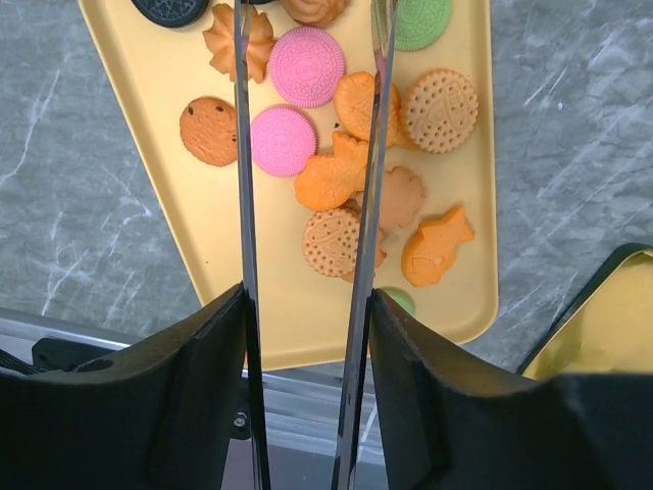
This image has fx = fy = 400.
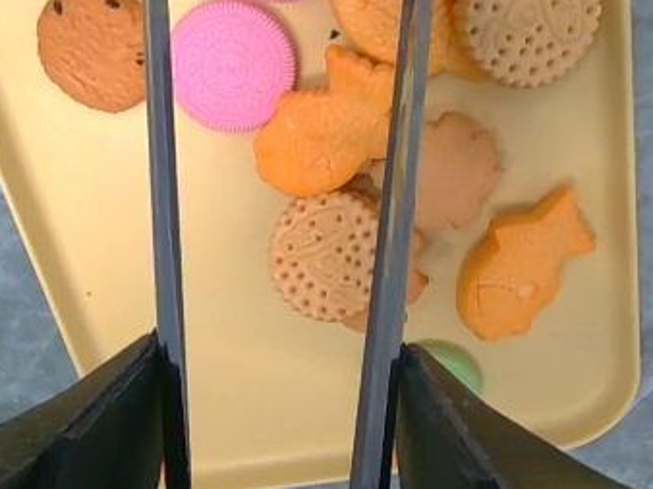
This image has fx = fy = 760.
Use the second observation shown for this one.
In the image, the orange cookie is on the right.
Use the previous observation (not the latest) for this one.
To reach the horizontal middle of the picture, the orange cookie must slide left.
